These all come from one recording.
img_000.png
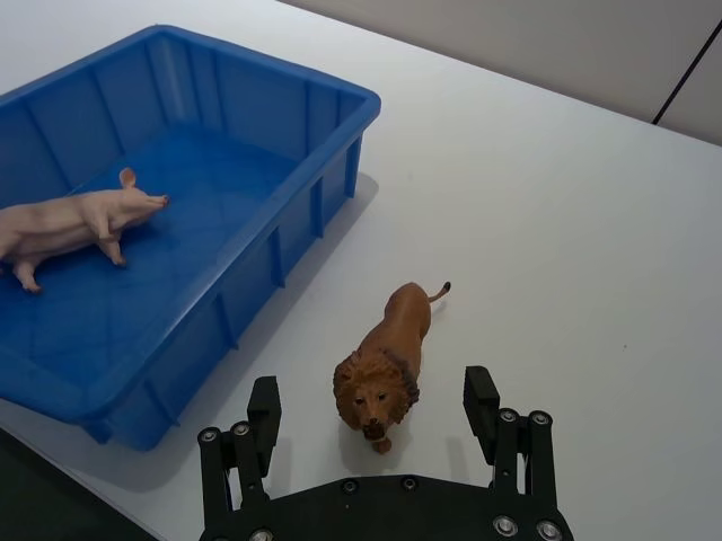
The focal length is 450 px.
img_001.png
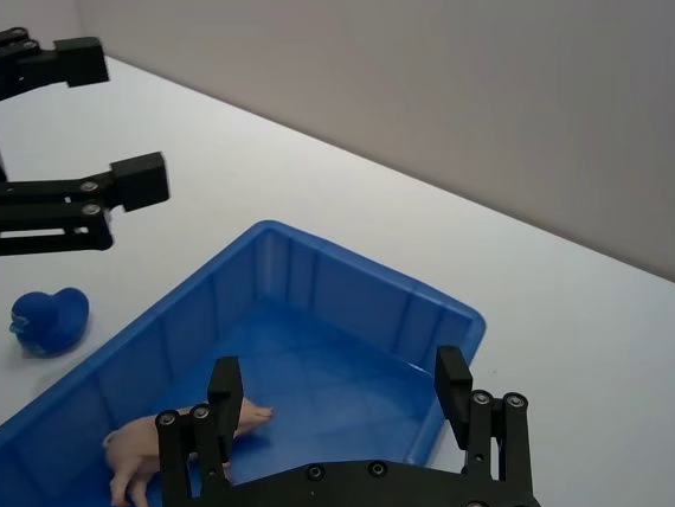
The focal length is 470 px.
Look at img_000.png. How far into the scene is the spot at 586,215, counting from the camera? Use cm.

33.1

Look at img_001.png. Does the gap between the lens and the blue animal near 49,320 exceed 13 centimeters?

Yep

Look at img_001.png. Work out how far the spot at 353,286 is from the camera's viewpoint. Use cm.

33.3

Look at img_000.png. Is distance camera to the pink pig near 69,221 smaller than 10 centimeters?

Nope

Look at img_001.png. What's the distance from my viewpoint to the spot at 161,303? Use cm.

27.5

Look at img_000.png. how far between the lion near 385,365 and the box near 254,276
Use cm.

9.2

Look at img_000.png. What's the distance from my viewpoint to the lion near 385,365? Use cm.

15.8

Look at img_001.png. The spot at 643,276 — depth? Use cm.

46.6

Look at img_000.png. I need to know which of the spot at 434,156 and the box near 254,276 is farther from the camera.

spot at 434,156

